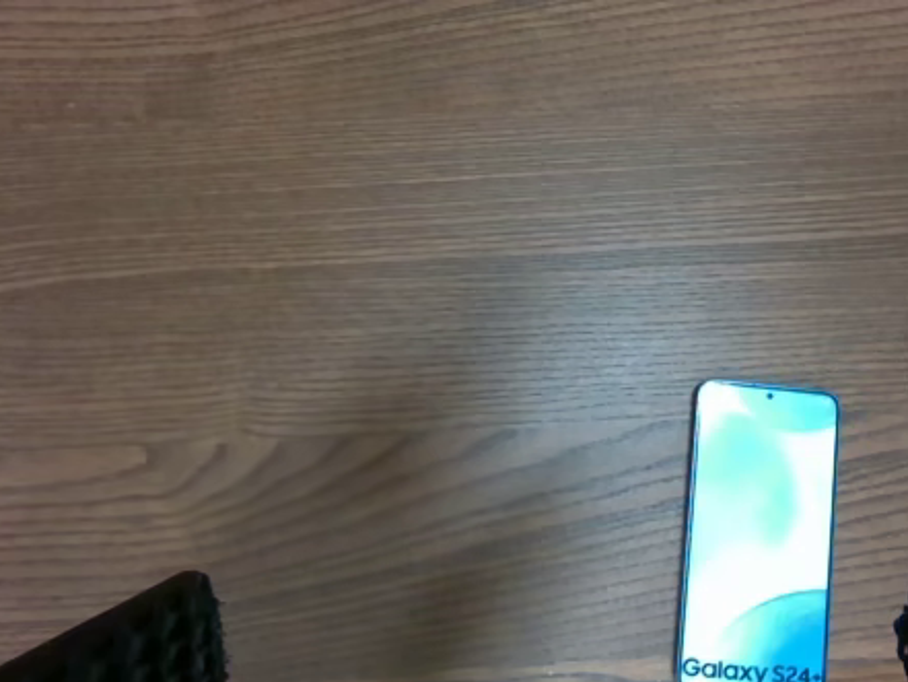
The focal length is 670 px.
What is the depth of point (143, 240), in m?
0.350
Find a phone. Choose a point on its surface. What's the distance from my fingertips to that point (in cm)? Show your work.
Where the fingertips would meet: at (536, 609), depth ≈ 9.5 cm
Phone: at (758, 542), depth ≈ 34.0 cm
Ahead = object depth - fingertip depth = 34.0 - 9.5 = 24.5 cm
Right of the fingertips ≈ 11.1 cm
Down from the fingertips ≈ 5.3 cm
Total distance = √(ahead² + right² + down²) = √(24.5² + 11.1² + 5.3²) = 27.4 cm
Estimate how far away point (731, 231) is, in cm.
36.6
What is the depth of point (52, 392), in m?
0.340
